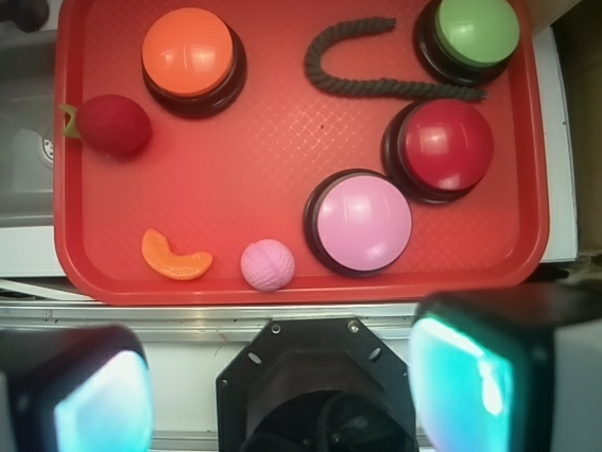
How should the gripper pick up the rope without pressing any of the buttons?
Pinch it near its curved left end.
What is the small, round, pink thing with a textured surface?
It looks like a small pink ball with a dimpled surface, like a golf ball.
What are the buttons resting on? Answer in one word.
Tray
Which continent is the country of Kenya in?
Kenya is in Africa.
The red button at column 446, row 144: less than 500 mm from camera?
Yes.
